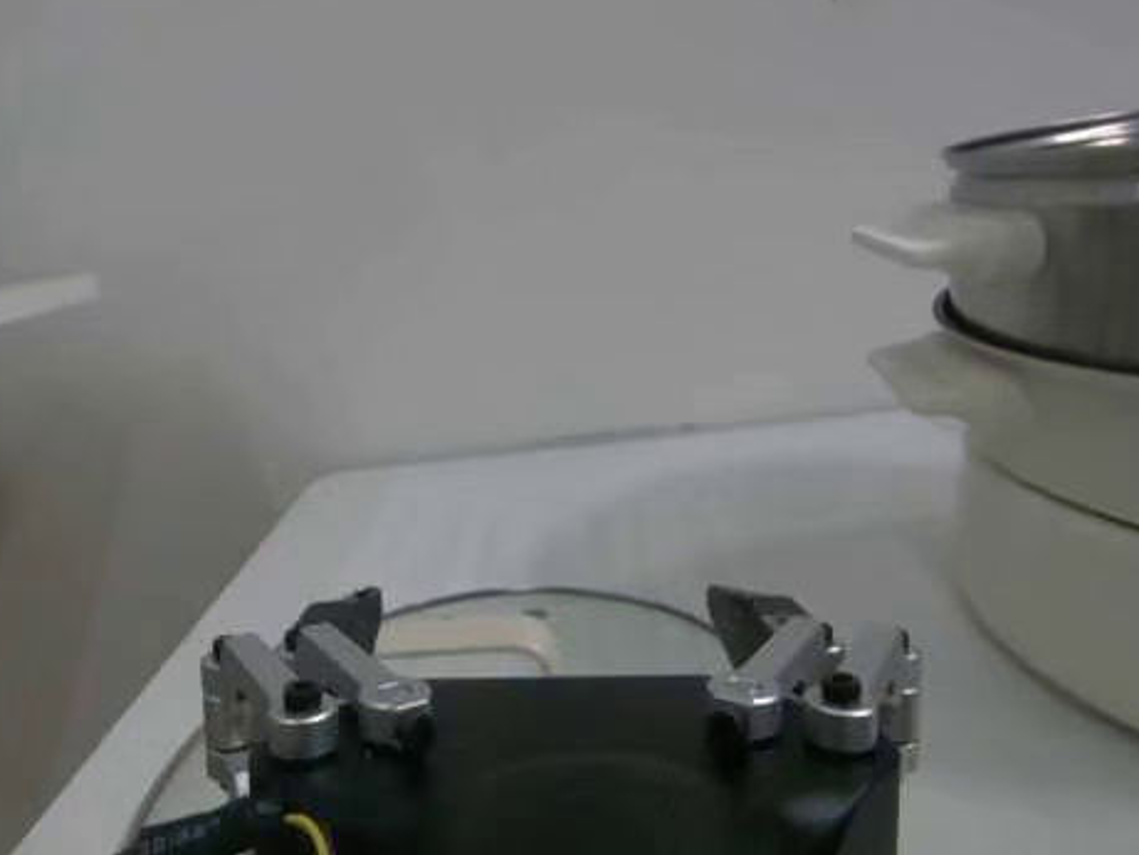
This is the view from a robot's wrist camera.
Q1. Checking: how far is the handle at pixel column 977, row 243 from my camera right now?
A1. about 29.0 cm

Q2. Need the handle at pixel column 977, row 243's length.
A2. about 7.6 cm

